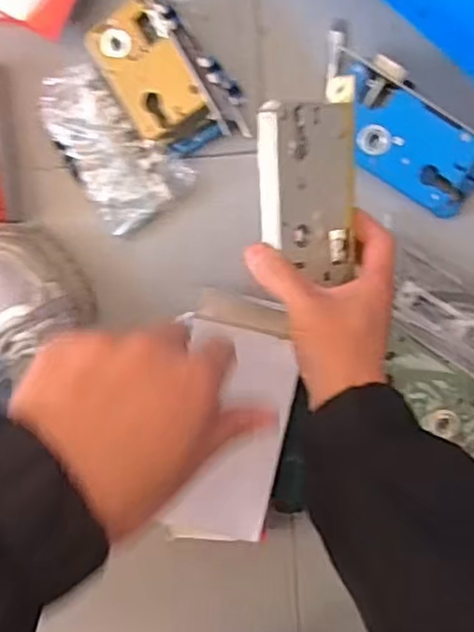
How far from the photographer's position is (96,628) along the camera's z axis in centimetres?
73.3

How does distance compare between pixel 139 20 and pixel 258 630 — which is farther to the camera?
pixel 258 630

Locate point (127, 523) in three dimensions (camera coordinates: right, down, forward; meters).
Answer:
(-0.036, 0.068, 0.227)

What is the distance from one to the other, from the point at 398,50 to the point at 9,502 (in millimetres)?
461

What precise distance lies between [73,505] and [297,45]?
1.440 feet

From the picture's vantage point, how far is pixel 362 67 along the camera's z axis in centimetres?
50.3

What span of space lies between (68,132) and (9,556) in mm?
426

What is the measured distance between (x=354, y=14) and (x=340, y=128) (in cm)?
18.5

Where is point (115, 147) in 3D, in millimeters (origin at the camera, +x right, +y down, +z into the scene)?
(-99, -138, 552)

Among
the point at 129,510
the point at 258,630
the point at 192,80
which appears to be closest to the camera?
the point at 129,510

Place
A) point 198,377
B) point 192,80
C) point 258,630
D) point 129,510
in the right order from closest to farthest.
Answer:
point 129,510 < point 198,377 < point 192,80 < point 258,630

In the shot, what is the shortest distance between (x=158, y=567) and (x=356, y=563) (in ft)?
1.63

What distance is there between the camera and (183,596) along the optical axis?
75.1 centimetres

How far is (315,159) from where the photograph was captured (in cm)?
38.4

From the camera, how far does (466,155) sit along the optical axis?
19.77 inches

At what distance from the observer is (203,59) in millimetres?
505

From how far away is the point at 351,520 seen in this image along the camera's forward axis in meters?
0.31

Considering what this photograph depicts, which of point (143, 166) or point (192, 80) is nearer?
point (192, 80)

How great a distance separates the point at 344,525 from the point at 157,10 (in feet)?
1.24

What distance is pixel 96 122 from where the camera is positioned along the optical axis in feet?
1.80

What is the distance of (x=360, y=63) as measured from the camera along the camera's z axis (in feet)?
1.64

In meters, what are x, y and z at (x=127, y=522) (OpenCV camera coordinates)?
(-0.036, 0.067, 0.227)

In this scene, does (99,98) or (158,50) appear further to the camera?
(99,98)
